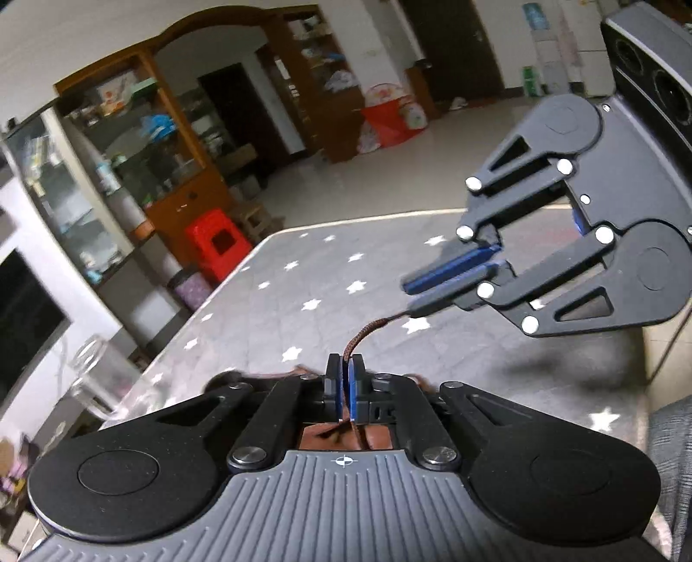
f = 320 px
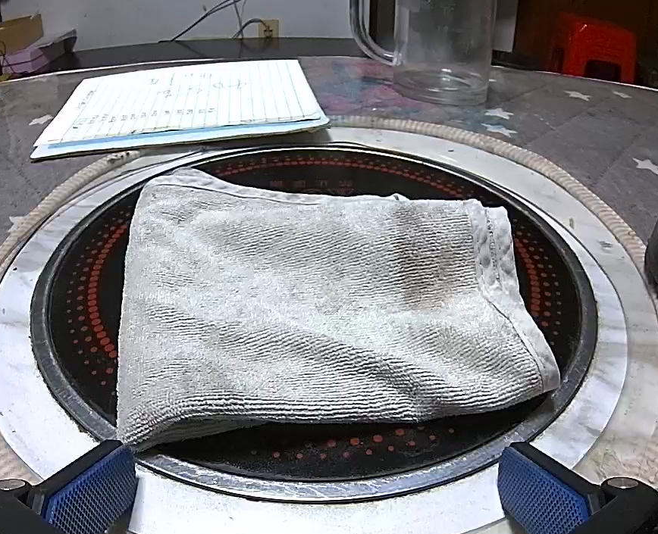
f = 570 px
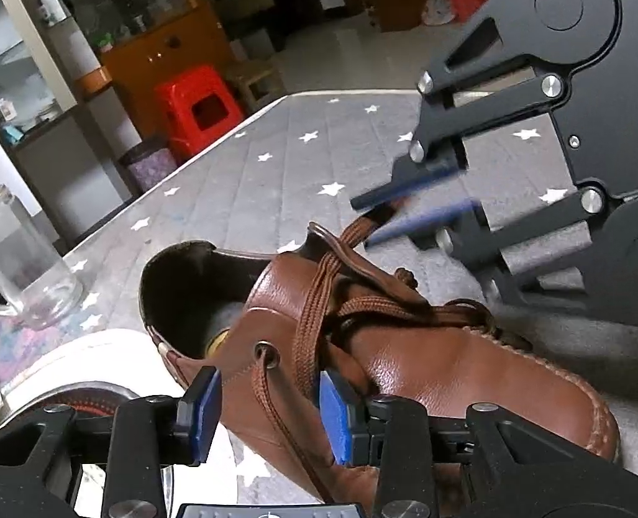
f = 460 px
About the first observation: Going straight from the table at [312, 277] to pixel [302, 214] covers 2401 millimetres.
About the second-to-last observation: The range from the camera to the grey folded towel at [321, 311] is 190 millimetres.
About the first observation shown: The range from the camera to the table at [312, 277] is 492 millimetres.
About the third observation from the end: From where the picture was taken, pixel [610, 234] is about 97 millimetres away.
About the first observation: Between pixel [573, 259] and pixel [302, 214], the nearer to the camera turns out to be pixel [573, 259].
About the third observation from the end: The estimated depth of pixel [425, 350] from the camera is 293 millimetres.
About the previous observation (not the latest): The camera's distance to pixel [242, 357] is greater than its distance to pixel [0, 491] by 86 millimetres.
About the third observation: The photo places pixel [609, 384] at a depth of 192 millimetres.
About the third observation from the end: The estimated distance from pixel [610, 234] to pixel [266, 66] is 5296 millimetres.
